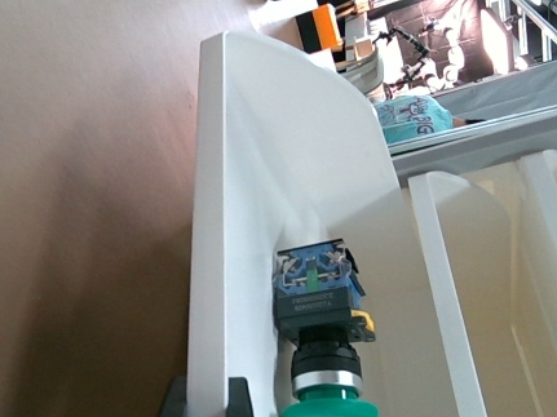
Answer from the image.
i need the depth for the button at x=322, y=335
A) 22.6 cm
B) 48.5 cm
A
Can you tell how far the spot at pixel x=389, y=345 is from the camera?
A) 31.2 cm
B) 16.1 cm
A
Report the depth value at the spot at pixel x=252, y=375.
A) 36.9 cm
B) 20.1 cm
B
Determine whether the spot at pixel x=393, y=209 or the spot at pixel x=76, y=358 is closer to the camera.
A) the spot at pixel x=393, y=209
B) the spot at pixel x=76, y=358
B
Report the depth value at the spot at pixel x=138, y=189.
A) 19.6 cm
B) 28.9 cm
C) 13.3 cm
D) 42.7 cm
B
